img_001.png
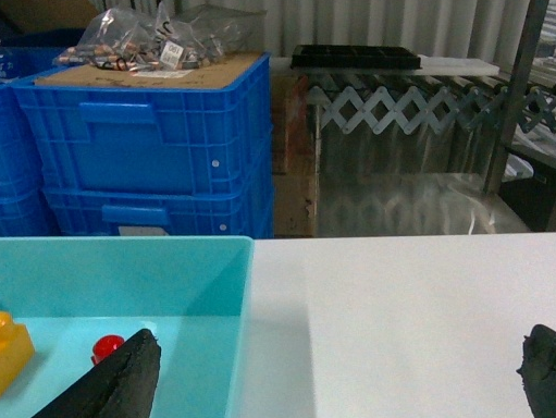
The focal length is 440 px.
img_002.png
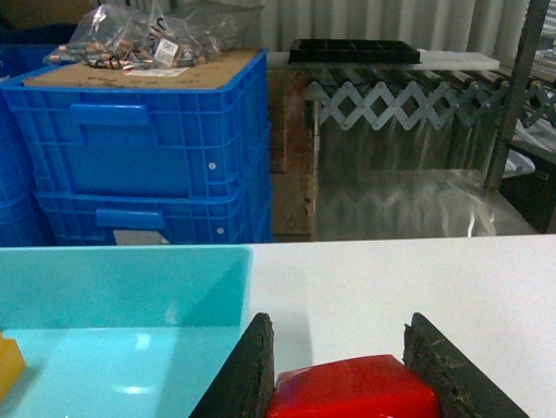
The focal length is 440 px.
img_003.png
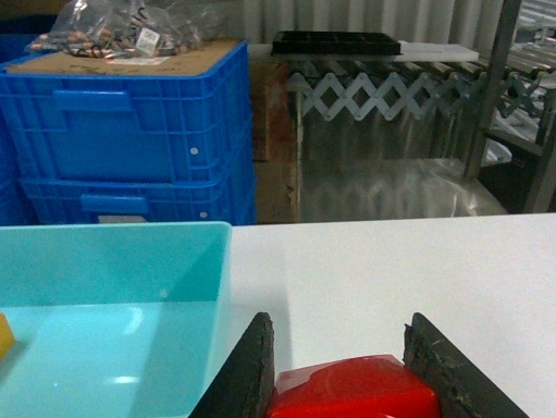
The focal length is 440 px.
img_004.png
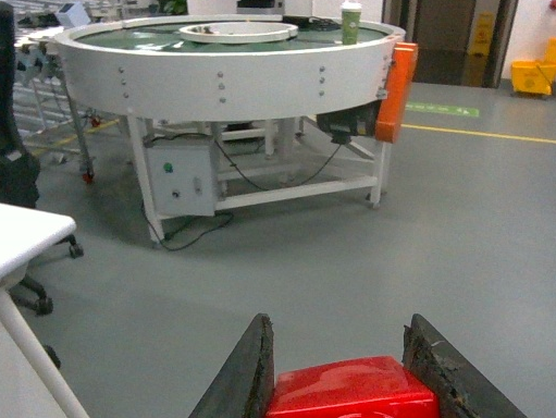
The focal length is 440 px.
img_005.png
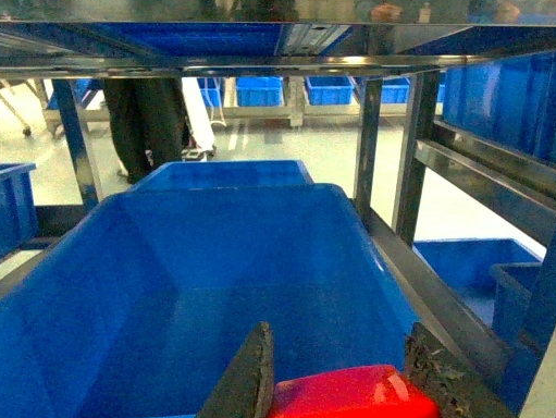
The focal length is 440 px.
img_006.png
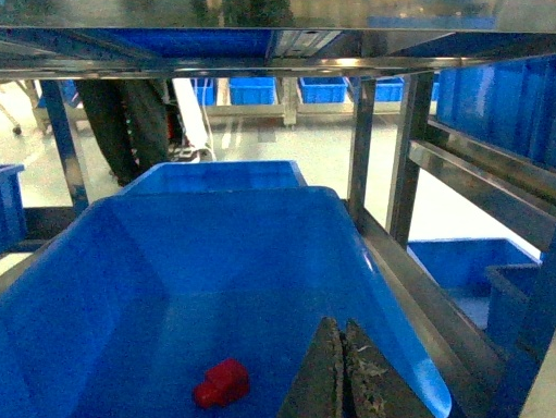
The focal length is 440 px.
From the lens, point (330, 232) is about fifty-seven centimetres away.
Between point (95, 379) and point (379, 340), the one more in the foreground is point (379, 340).
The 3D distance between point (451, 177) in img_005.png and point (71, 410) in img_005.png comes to seventy-one centimetres.
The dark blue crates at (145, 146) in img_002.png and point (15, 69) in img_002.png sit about fifty-one centimetres from each other.
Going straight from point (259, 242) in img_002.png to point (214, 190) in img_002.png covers twenty-four centimetres.
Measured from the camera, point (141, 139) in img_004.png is one hundred eighty-four centimetres away.
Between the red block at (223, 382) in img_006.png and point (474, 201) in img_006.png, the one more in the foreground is the red block at (223, 382) in img_006.png.
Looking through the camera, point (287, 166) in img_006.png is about one hundred twelve centimetres away.
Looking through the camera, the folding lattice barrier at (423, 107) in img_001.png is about one hundred sixteen centimetres away.
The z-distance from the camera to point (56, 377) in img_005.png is forty-one centimetres.
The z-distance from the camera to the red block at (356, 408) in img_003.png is seven centimetres.
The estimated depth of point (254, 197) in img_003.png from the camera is one hundred one centimetres.
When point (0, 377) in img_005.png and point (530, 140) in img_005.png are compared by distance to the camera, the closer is point (0, 377) in img_005.png.
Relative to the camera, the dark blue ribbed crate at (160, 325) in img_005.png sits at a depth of sixty-one centimetres.
